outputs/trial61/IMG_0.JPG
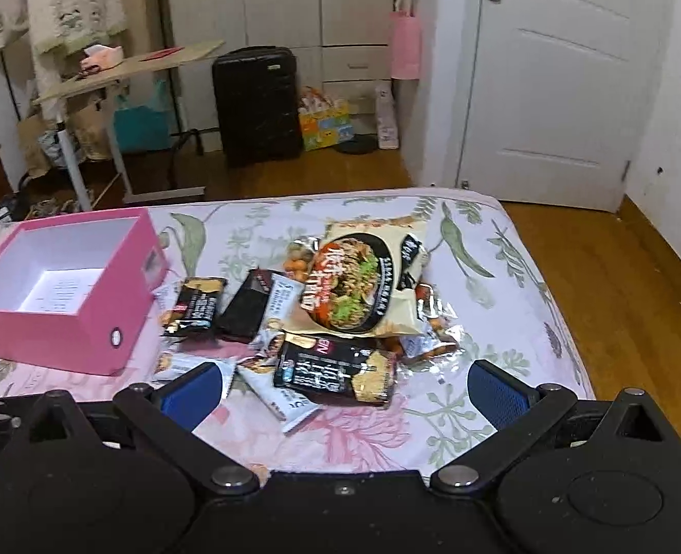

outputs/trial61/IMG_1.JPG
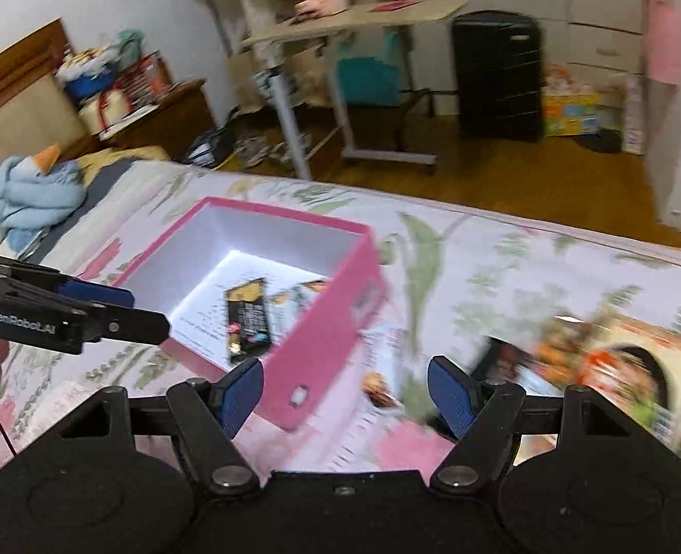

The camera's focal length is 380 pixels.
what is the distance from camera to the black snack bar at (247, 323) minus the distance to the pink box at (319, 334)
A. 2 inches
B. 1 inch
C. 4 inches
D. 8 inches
C
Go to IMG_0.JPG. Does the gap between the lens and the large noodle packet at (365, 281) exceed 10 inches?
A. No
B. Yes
B
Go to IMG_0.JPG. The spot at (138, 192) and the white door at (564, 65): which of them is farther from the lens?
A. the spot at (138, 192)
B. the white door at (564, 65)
A
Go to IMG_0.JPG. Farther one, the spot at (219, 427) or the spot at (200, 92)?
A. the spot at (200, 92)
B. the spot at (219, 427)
A
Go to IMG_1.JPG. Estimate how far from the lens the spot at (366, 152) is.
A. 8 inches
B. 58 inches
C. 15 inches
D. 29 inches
B
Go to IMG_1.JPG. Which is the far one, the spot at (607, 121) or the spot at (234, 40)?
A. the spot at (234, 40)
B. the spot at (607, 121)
A
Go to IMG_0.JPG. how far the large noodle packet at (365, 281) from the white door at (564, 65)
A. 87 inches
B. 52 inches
B
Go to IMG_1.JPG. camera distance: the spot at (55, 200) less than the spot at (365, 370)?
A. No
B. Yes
A
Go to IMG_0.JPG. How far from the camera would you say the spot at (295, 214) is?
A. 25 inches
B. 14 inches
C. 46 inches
A
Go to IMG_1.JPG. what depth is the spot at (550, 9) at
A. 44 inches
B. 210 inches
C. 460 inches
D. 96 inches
A
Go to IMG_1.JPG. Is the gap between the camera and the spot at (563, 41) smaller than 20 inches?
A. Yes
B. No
B
